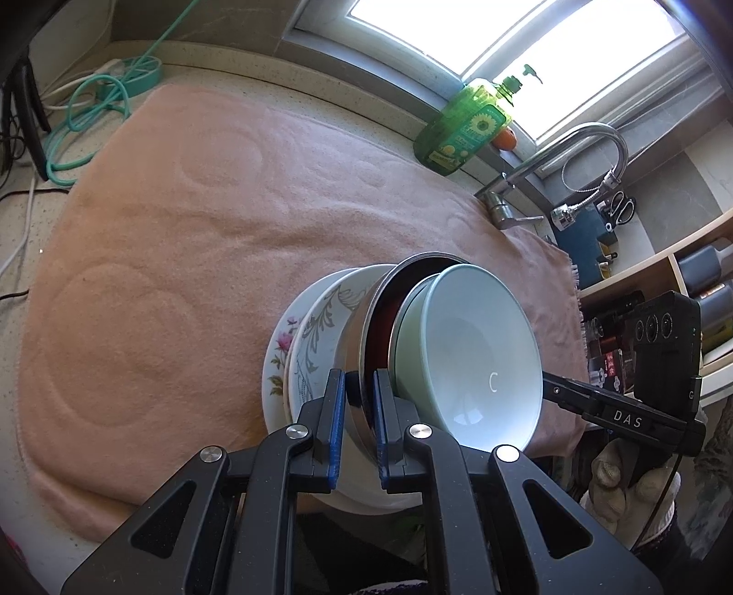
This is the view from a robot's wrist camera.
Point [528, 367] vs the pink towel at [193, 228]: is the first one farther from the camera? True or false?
False.
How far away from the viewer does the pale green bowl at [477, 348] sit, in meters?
The depth is 0.154 meters.
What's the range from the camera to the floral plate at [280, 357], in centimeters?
It's 17.1 centimeters away.
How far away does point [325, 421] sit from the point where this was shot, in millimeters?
83 millimeters.
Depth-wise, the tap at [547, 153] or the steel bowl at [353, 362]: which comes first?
Closer: the steel bowl
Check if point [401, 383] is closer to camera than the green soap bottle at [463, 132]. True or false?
True.
